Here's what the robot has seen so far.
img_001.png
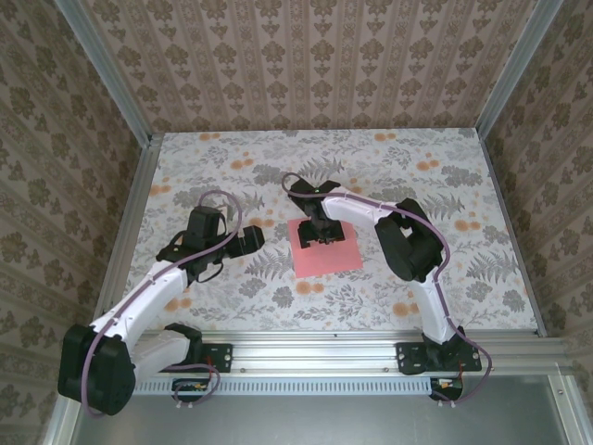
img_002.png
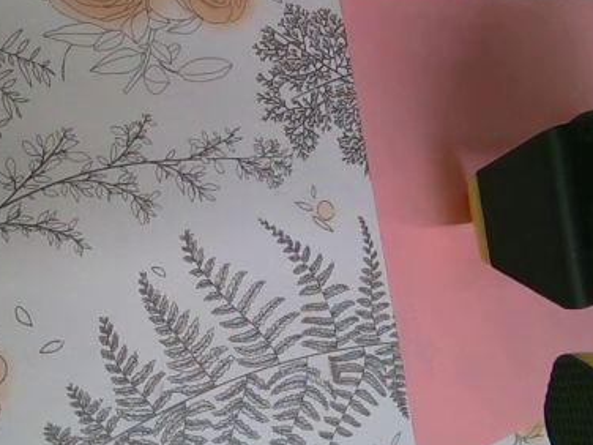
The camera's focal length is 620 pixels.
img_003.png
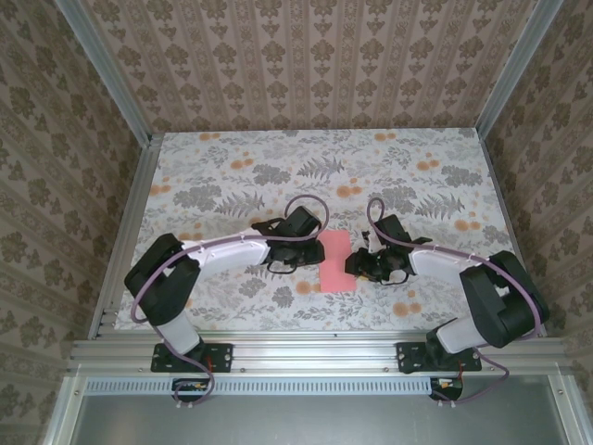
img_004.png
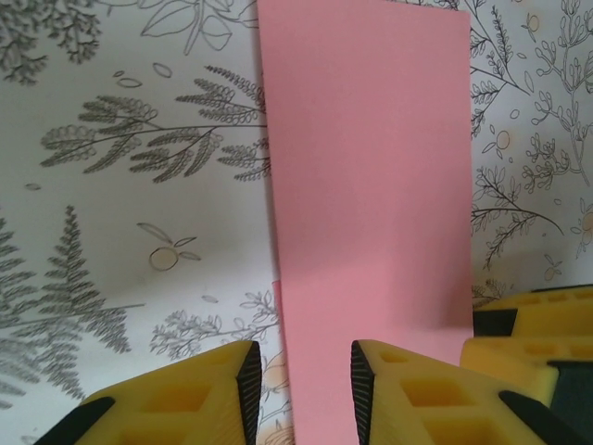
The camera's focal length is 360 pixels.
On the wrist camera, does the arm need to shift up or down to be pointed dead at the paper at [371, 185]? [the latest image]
Looks like up.
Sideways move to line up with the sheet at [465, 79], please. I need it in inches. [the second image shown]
I'd say 3.9 inches right.
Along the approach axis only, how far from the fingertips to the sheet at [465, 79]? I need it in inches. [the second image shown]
Estimated 7.5 inches.
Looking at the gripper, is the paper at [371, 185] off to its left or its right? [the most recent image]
Easy: right.
